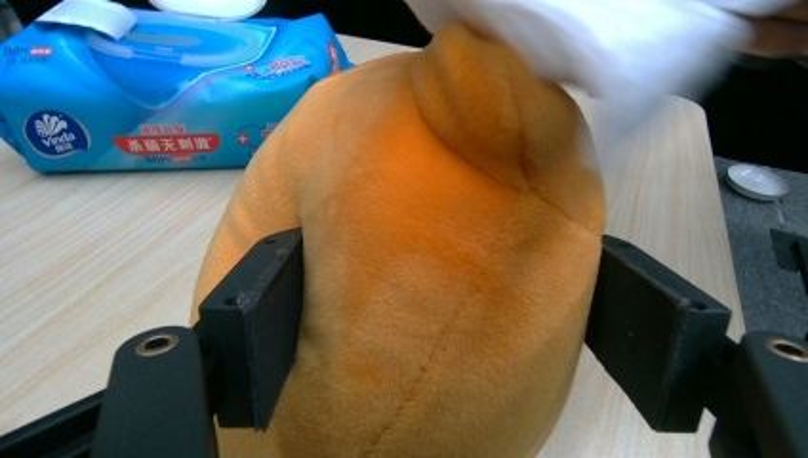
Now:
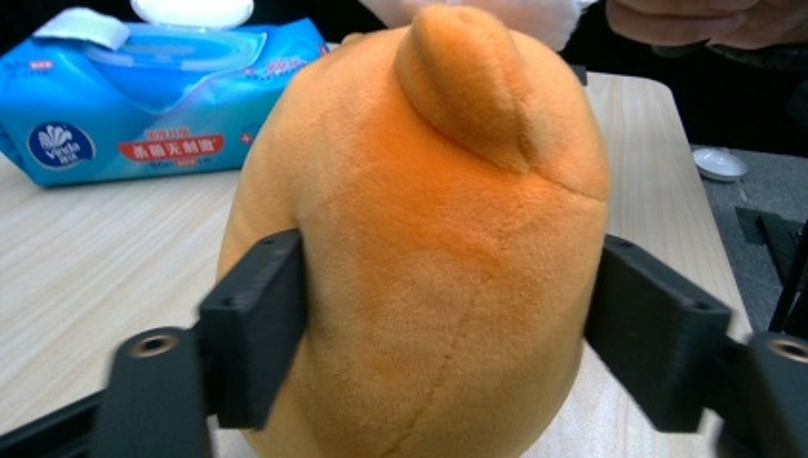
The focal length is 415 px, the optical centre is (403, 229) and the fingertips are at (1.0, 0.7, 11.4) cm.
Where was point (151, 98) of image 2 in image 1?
[147, 92]
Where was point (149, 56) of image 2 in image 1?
[151, 47]
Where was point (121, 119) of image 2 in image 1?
[116, 111]
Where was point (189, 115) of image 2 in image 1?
[185, 112]
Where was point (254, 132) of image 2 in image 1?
[253, 132]
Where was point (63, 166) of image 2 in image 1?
[59, 155]
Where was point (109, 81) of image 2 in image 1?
[106, 72]
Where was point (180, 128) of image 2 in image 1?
[175, 125]
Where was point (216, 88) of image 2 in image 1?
[212, 86]
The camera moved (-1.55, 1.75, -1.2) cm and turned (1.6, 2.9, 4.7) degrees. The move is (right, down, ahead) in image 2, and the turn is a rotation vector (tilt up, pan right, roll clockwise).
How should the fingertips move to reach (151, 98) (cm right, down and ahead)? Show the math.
In image 1: (147, 92)
Lens distortion: small
Corrected for the turn = (147, 92) rotated by (-1.6, -2.9, -4.7) degrees = (109, 123)
Disparity in x = 109 − 151 = -42 px
Pixels from centre = 109 − 403 = -294 px
Depth = (focal length × move right − pixels from centre × move ahead) ÷ disparity = (415 × (-1.55) − (-294) × (-1.2)) ÷ (-42) = (-643.25 − 352.8) ÷ (-42) = -996.05 ÷ (-42) = 23.7 cm
Right of the camera ≈ -14.6 cm
Down from the camera ≈ -7.6 cm
Offset = (right, down, depth) − fingertips = (-14.6, -7.6, 23.7) − (1.0, 0.7, 11.4) = (-15.6, -8.3, 12.3) cm
Between the fingers? no
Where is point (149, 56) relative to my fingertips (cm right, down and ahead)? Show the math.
In image 1: (151, 47)
Lens distortion: small
Corrected for the turn = (151, 47) rotated by (-1.6, -2.9, -4.7) degrees = (110, 77)
Disparity in x = 110 − 149 = -39 px
Pixels from centre = 110 − 403 = -293 px
Depth = (focal length × move right − pixels from centre × move ahead) ÷ disparity = (415 × (-1.55) − (-293) × (-1.2)) ÷ (-39) = (-643.25 − 351.6) ÷ (-39) = -994.85 ÷ (-39) = 25.5 cm
Right of the camera ≈ -15.8 cm
Down from the camera ≈ -10.7 cm
Offset = (right, down, depth) − fingertips = (-15.8, -10.7, 25.5) − (1.0, 0.7, 11.4) = (-16.8, -11.4, 14.1) cm
Between the fingers? no
